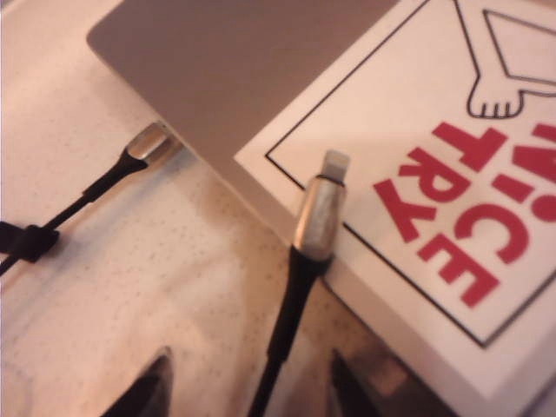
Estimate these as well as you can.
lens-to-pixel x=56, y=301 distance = 0.15 m
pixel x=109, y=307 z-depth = 0.14 m
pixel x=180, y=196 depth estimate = 0.15 m
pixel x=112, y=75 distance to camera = 0.21 m
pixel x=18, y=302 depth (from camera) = 0.16 m
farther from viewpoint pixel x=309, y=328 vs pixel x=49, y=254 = Pixel x=49, y=254
